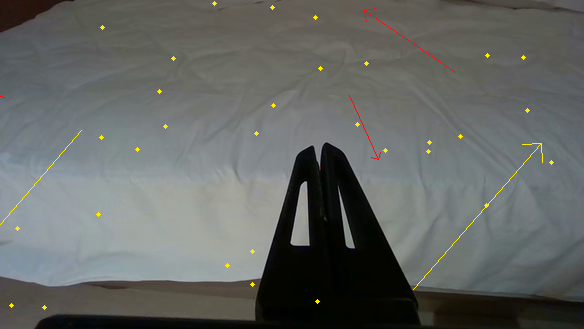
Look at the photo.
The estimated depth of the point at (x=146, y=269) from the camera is 51.2 cm.
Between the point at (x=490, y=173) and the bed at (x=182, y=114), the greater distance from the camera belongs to the bed at (x=182, y=114).
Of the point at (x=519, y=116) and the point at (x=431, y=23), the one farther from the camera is the point at (x=431, y=23).
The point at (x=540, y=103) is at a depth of 42.6 cm.
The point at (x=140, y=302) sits 77.6 cm from the camera.
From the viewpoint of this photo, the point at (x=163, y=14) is 73.8 cm away.
